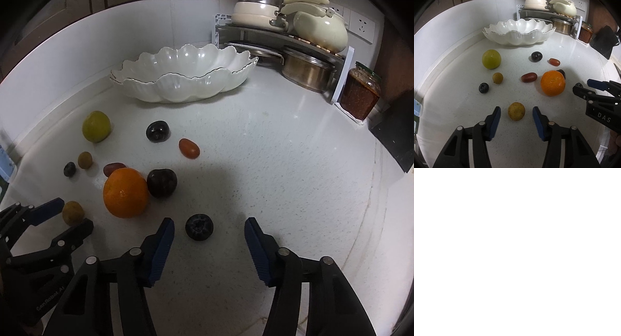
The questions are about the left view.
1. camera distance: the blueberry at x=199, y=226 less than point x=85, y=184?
Yep
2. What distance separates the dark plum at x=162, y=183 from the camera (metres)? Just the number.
0.134
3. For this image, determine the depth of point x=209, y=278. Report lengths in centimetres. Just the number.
10.7
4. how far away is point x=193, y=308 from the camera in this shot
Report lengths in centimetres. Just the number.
9.2
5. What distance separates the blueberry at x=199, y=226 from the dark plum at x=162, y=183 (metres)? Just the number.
0.049
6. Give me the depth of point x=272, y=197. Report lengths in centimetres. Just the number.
14.6
